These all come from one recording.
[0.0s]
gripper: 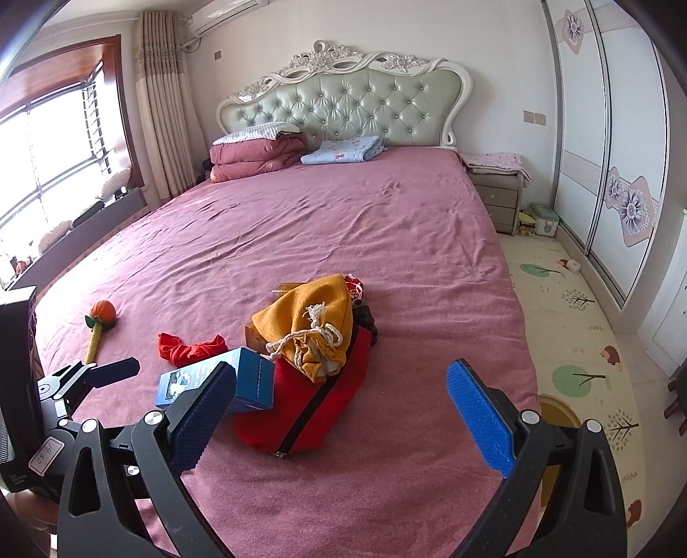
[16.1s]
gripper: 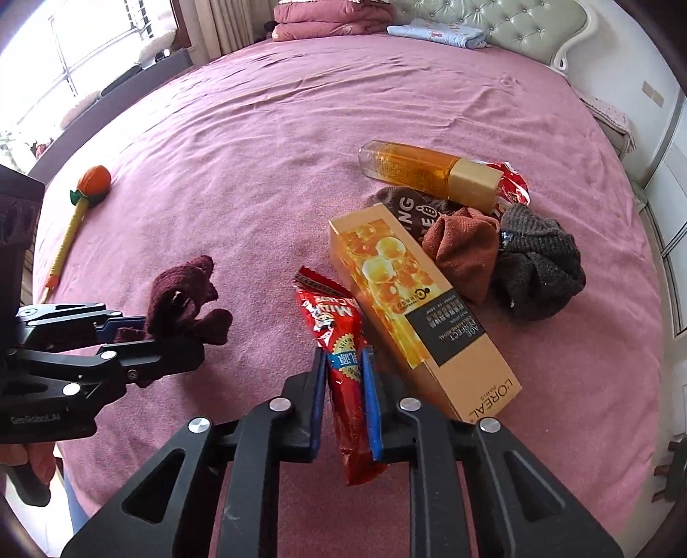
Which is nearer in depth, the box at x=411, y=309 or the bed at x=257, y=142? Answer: The box.
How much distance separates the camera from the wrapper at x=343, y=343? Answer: 11.5 centimeters.
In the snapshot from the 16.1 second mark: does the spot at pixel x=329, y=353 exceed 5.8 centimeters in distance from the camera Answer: Yes.
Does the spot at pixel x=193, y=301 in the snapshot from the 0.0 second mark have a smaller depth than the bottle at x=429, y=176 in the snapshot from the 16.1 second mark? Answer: No.
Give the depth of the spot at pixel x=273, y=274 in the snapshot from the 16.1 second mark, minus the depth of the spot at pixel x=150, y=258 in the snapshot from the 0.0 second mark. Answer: -55.4 centimeters.
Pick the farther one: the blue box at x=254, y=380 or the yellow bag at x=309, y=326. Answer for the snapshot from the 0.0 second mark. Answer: The yellow bag.
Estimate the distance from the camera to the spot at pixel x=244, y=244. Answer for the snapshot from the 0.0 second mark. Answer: 67.2 centimeters.
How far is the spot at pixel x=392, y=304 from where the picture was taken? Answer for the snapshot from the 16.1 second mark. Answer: 11.4 centimeters.
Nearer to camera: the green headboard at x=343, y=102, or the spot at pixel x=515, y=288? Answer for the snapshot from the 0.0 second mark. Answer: The spot at pixel x=515, y=288.
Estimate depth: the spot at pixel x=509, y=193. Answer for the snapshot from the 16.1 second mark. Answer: 17.5 centimeters.
